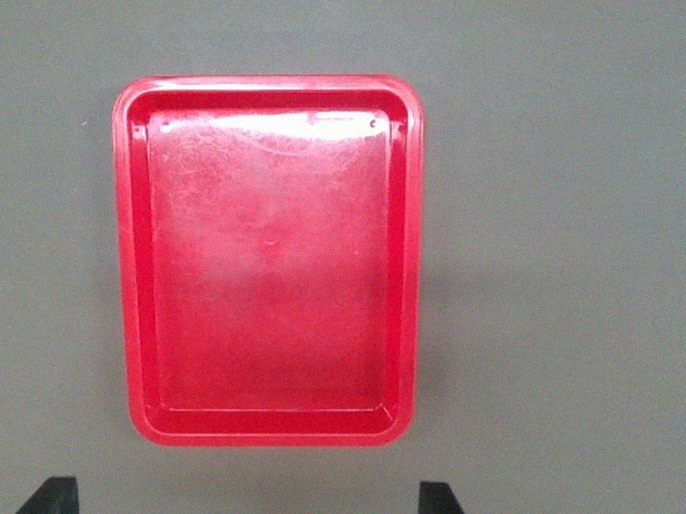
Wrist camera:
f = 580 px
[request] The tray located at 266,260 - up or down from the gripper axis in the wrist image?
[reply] up
